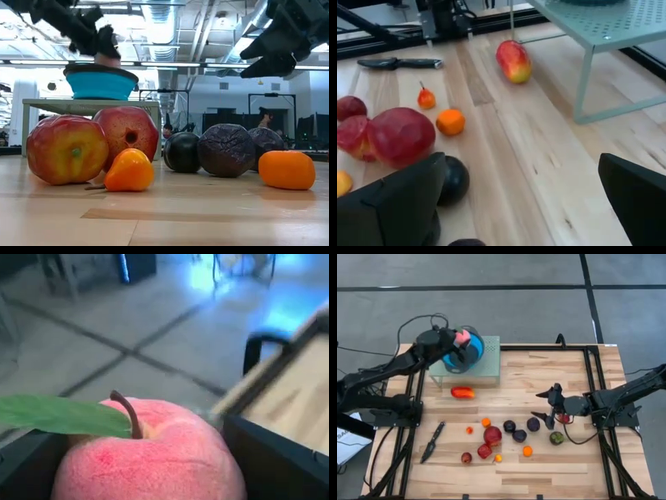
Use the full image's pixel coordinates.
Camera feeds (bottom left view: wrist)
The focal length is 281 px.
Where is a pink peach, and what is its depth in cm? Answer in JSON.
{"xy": [148, 472], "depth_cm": 7.4}
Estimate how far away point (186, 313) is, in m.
2.72
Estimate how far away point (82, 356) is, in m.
2.43
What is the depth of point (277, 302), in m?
2.56
